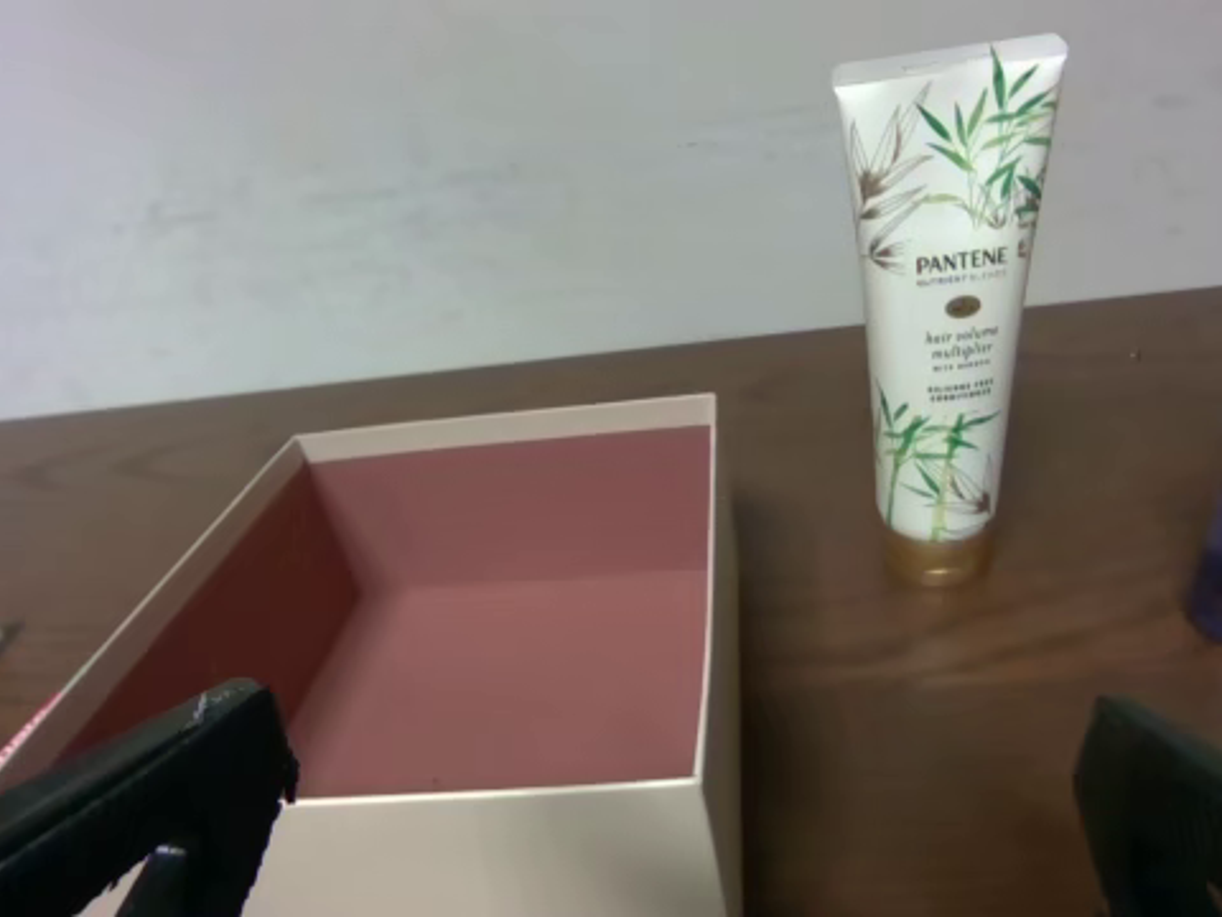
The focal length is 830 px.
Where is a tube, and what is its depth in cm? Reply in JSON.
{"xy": [945, 110], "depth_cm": 26.9}
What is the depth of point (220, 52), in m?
0.533
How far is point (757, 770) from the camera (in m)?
0.288
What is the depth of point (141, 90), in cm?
54.9
